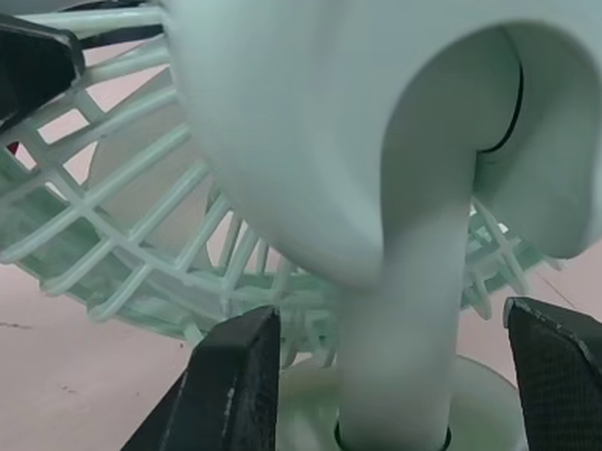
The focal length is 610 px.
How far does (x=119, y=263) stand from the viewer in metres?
0.100

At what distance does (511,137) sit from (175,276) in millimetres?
57

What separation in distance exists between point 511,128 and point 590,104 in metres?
0.012

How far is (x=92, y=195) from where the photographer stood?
0.304ft

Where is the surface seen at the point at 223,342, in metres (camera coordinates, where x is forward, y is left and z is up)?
(0.081, 0.010, -0.015)

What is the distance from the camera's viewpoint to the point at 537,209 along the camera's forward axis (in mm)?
74

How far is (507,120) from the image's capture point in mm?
74

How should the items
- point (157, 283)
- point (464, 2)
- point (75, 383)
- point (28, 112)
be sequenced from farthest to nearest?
1. point (75, 383)
2. point (157, 283)
3. point (28, 112)
4. point (464, 2)

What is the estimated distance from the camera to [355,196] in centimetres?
6.0

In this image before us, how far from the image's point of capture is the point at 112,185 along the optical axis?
93 mm

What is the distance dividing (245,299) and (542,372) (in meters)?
0.051

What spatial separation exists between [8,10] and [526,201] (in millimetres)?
70

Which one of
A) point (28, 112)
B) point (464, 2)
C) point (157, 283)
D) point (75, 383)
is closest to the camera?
point (464, 2)

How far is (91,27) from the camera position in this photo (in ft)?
0.265

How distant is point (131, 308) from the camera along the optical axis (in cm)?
10.4

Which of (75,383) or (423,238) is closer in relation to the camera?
(423,238)

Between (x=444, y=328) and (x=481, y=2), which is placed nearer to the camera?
(x=481, y=2)

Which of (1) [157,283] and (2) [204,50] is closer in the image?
(2) [204,50]

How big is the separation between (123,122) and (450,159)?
0.152 feet

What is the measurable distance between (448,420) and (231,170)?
0.074 meters

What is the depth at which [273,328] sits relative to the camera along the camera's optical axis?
95 millimetres

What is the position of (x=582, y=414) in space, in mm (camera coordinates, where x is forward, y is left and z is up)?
(70, -34, -23)

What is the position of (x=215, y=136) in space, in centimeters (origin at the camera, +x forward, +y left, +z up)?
(6.1, 0.8, 0.9)
